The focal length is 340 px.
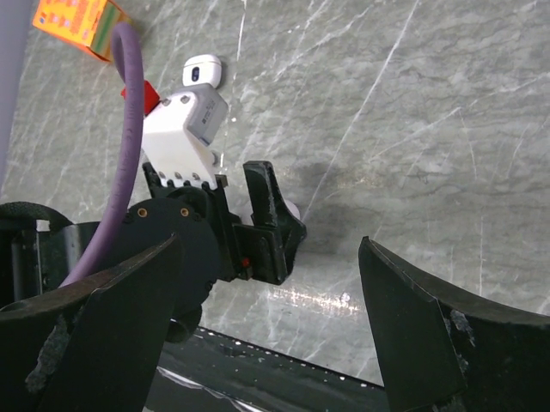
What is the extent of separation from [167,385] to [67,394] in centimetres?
39.7

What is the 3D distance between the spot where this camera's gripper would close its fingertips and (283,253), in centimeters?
12.2

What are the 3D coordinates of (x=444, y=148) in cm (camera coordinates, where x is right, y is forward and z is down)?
(15.0, 30.9, -5.1)

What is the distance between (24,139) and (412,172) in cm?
67.7

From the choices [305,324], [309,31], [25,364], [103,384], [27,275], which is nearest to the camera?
[25,364]

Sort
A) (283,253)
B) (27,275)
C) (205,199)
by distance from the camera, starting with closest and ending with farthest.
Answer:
(27,275) < (205,199) < (283,253)

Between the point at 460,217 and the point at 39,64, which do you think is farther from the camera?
the point at 39,64

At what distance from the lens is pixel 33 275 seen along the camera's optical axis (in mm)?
169

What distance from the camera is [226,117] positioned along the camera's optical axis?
420 mm

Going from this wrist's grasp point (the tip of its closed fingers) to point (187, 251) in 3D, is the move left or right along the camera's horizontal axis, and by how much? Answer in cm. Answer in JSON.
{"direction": "left", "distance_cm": 4.1}

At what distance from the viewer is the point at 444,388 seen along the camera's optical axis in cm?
7.2

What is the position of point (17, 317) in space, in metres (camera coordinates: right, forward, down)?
(-0.050, 0.063, 0.021)

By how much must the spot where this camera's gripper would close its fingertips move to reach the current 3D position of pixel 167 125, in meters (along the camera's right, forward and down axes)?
(-0.071, 0.077, -0.071)

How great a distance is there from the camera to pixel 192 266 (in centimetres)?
16.8

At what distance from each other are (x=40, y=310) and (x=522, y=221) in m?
0.326

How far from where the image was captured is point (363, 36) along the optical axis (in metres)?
0.354

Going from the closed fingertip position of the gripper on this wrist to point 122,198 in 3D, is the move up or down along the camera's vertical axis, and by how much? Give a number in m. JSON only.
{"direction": "up", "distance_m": 0.021}

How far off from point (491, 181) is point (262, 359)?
28.6 centimetres

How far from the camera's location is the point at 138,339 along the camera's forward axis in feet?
0.346

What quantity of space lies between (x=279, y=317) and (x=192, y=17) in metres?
0.412

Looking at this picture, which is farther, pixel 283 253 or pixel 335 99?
pixel 335 99

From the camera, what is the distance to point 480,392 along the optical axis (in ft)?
0.204

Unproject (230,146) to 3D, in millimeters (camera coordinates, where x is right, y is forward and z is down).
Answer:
(-62, 413, -71)

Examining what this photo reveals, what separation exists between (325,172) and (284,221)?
0.090 meters

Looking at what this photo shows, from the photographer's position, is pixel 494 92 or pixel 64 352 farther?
pixel 494 92

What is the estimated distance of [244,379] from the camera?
1.220 ft

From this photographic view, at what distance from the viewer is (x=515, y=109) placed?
28.8cm
